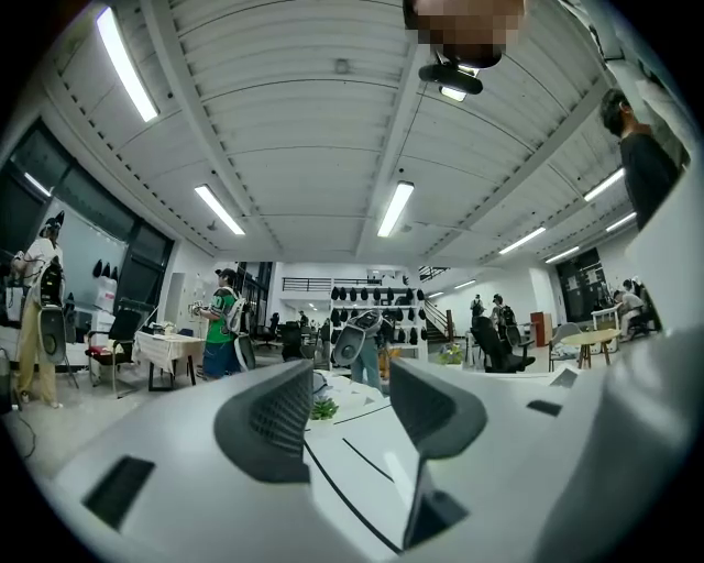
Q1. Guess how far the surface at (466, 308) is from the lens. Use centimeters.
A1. 460.2 centimeters

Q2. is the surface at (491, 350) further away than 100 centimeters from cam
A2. yes

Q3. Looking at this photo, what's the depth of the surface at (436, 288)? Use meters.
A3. 4.872 meters

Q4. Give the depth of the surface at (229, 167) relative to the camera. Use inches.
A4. 60.6 inches

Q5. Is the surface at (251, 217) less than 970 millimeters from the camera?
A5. no

